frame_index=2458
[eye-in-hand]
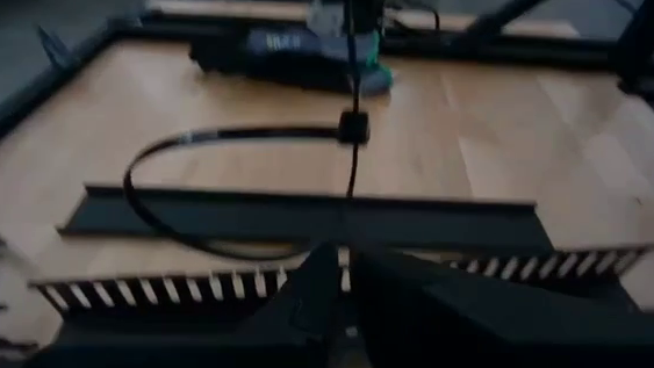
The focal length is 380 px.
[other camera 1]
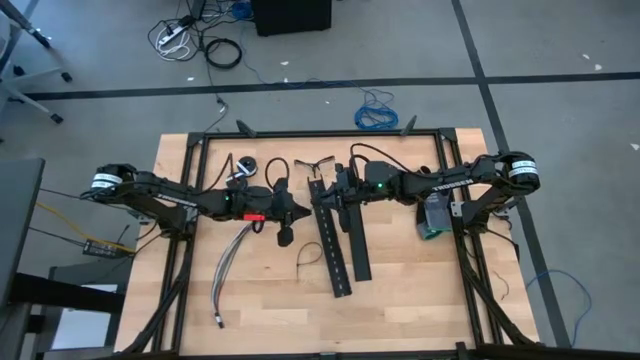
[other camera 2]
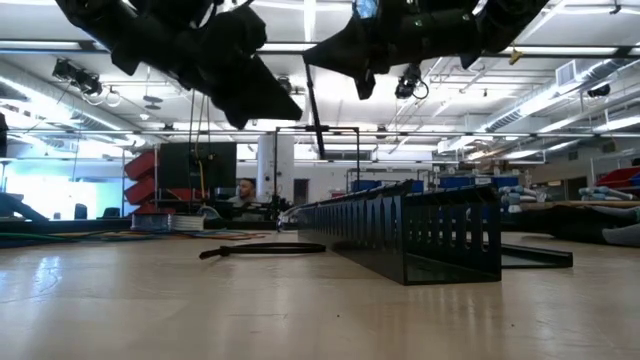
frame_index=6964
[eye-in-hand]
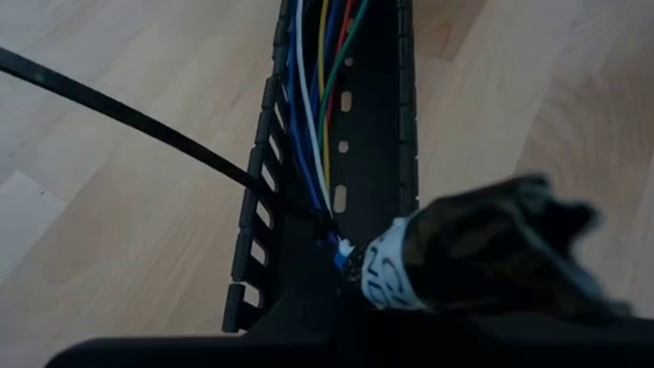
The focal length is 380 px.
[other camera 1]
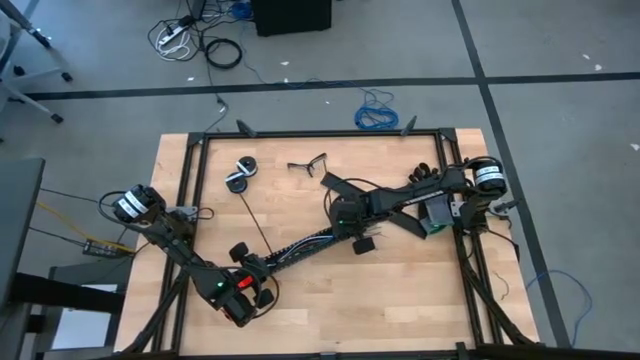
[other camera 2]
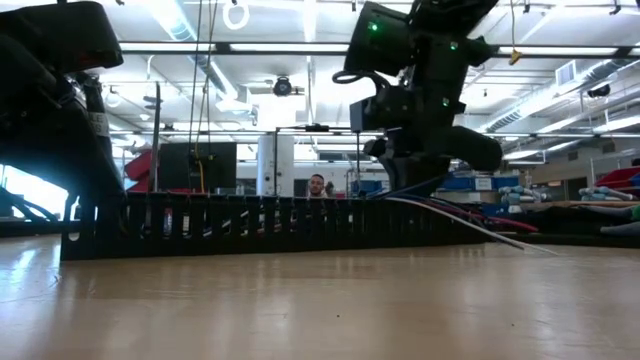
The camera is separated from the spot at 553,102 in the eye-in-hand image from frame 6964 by 16.4 centimeters.
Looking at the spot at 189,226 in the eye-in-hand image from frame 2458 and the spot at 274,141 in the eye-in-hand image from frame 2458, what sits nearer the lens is the spot at 189,226 in the eye-in-hand image from frame 2458.
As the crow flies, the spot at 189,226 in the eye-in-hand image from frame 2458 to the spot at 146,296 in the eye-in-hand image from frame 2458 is 7.3 centimeters.
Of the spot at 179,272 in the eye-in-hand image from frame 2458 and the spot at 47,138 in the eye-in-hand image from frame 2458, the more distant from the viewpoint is the spot at 47,138 in the eye-in-hand image from frame 2458.
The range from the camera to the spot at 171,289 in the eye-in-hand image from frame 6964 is 14.7 centimeters.
